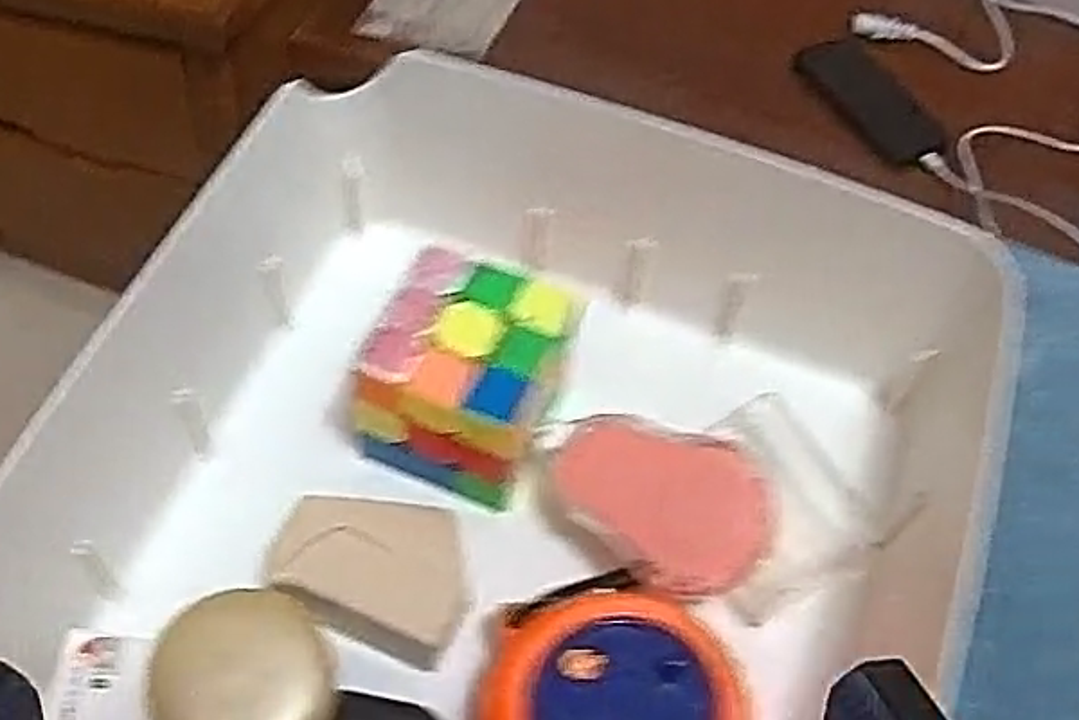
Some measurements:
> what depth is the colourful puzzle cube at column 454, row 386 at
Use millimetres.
It's about 319 mm away.
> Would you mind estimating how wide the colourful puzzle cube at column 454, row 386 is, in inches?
Around 2 in, I'd say.
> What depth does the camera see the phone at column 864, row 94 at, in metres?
0.90 m, roughly.
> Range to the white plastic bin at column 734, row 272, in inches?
Approximately 14 in.
